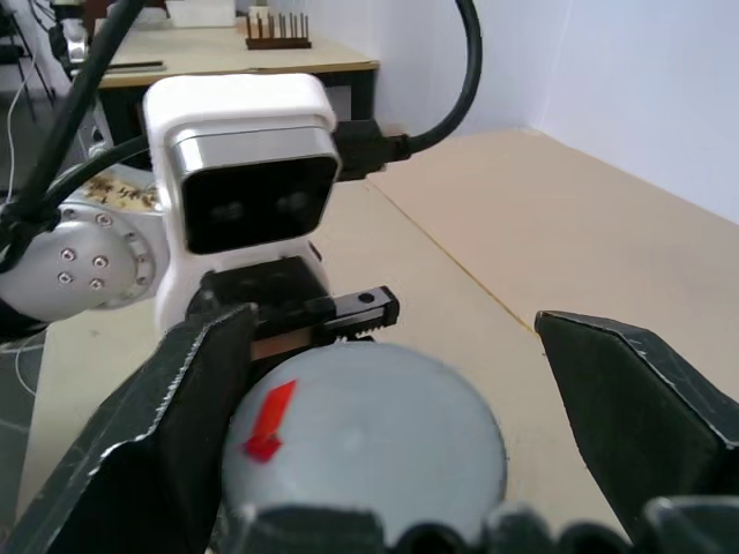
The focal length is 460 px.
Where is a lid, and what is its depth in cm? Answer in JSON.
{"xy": [370, 444], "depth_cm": 7.6}
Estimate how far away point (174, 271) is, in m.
0.147
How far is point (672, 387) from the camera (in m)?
0.063
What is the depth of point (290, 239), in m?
0.145
